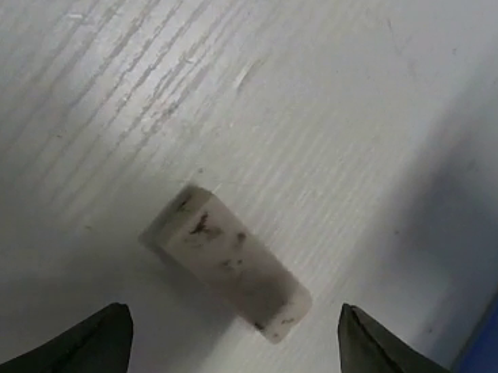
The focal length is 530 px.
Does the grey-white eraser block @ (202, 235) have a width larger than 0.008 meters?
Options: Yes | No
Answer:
Yes
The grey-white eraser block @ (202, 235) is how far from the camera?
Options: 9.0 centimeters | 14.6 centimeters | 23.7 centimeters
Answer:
14.6 centimeters
